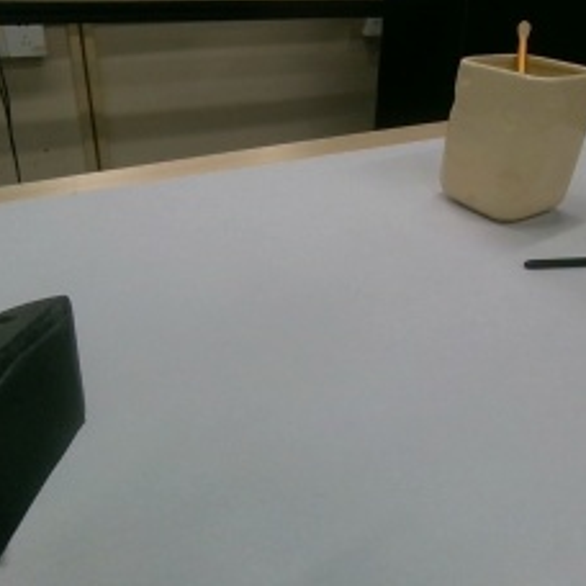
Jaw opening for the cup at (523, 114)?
9.7 centimetres
